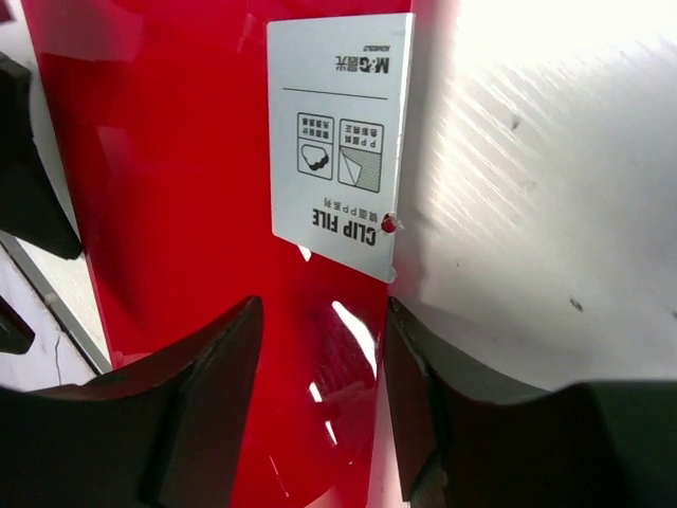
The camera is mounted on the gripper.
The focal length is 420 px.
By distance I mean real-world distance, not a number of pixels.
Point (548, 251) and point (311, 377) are 11 cm apart.
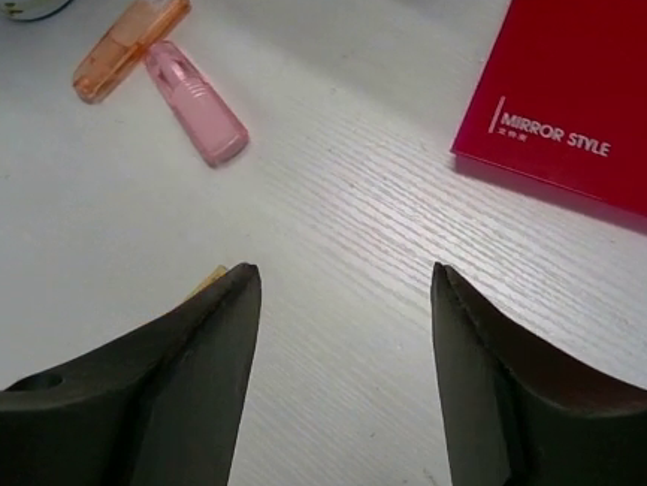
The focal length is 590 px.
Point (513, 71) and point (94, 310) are 25 cm apart.
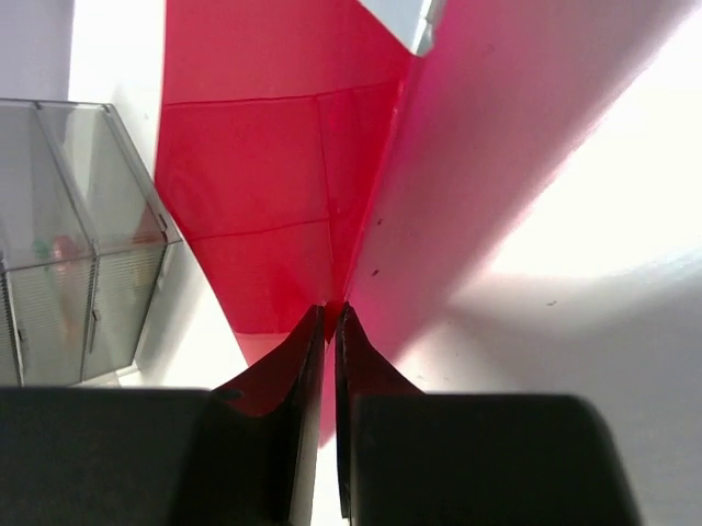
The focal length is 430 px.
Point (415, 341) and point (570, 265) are 7 cm apart.
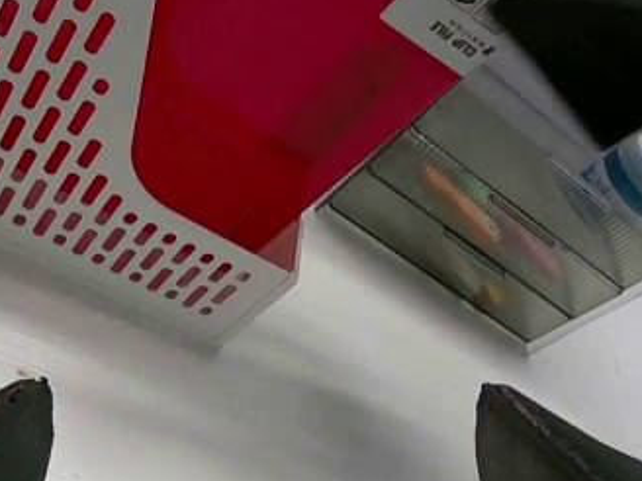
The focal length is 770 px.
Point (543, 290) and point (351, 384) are 21 cm apart.
